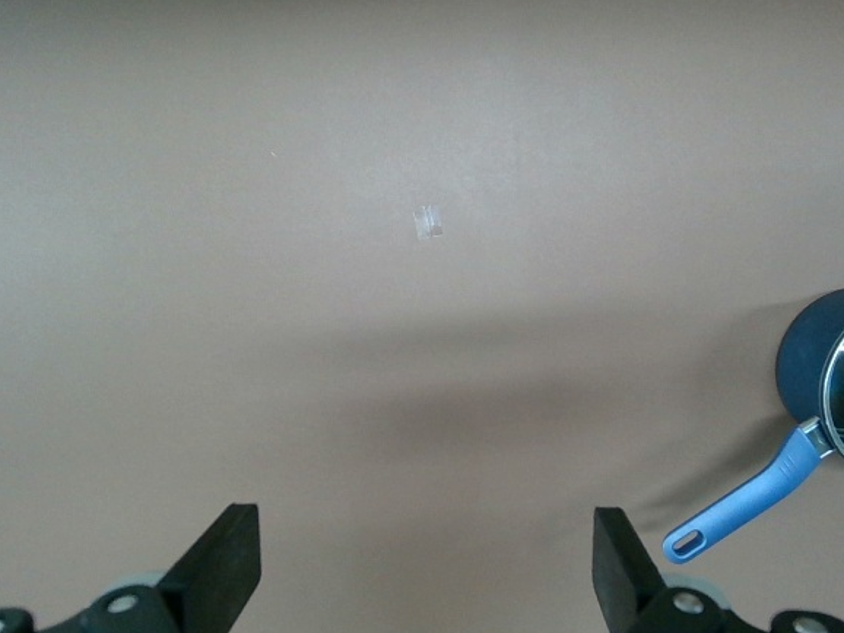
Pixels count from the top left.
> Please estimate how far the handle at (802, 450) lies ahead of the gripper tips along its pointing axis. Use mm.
314 millimeters
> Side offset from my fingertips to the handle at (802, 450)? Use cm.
Right by 30.2 centimeters
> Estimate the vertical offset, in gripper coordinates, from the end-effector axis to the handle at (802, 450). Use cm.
Down by 9.3 centimeters
